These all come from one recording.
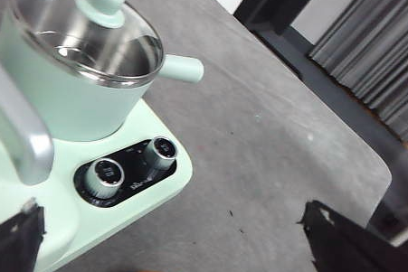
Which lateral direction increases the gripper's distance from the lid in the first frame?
Right
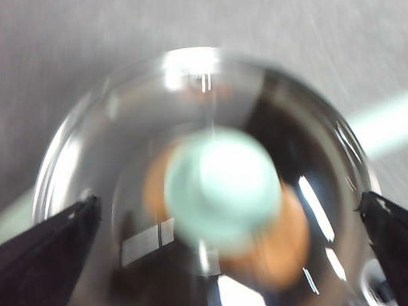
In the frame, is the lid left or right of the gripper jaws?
Left
